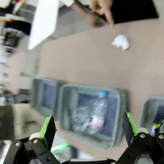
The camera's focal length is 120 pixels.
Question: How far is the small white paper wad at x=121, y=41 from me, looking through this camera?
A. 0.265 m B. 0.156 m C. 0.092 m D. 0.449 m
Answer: D. 0.449 m

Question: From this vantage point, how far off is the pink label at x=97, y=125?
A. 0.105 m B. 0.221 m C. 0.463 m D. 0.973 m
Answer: C. 0.463 m

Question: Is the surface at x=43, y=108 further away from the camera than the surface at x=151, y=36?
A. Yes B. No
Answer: A. Yes

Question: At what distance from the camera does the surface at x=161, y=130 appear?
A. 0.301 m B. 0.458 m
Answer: A. 0.301 m

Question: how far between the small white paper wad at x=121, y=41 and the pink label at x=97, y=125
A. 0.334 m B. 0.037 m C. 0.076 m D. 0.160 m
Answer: A. 0.334 m

